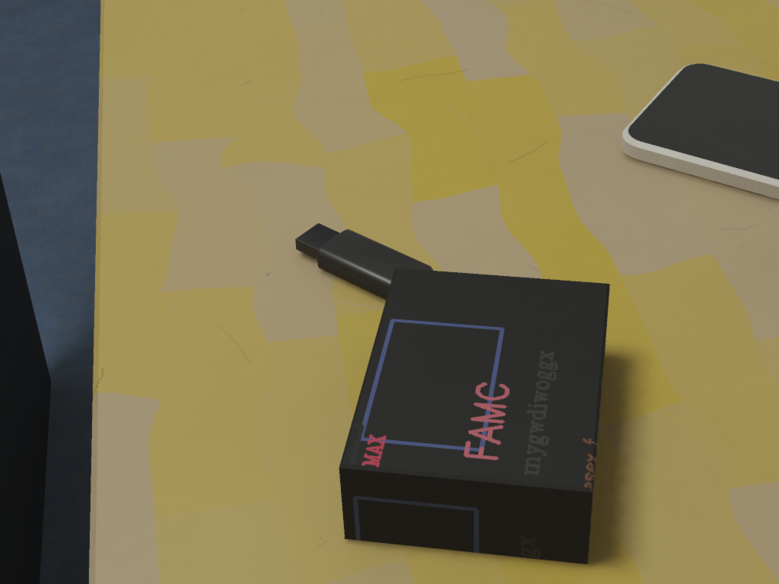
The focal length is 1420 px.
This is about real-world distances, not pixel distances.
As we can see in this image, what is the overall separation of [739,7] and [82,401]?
3.784 ft

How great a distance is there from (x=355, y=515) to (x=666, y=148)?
209 mm

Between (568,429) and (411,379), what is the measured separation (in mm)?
46

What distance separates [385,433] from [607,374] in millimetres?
89

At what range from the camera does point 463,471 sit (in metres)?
0.360

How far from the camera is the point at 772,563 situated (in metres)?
0.369

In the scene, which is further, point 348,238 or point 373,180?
point 373,180

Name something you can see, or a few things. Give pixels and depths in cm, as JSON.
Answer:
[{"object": "box", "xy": [479, 417], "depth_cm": 37.6}]

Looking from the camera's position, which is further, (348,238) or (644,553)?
(348,238)

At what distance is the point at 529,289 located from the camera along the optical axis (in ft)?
1.372

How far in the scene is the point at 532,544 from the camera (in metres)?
0.369

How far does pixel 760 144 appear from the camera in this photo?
513 mm

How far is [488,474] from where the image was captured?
0.359 meters

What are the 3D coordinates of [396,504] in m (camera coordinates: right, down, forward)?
(0.002, 0.055, 0.368)

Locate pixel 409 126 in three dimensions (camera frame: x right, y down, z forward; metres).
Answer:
(0.008, -0.064, 0.547)

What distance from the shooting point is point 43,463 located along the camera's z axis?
152.7 cm

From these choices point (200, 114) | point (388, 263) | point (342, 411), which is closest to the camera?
point (342, 411)

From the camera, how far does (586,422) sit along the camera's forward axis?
14.67 inches
